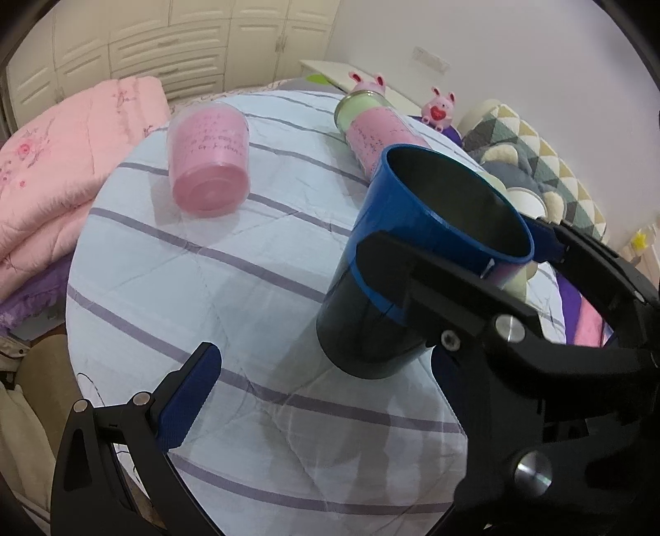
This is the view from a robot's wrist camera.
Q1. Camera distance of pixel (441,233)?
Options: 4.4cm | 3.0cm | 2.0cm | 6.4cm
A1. 6.4cm

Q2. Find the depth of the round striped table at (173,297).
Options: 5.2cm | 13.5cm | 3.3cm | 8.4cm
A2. 13.5cm

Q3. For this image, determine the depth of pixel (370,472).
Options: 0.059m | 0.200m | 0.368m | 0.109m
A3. 0.109m

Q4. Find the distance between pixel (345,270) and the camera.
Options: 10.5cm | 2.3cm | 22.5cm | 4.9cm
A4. 10.5cm

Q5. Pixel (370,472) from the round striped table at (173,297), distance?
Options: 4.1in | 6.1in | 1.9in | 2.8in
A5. 6.1in

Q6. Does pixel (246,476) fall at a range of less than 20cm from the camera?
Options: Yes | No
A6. Yes

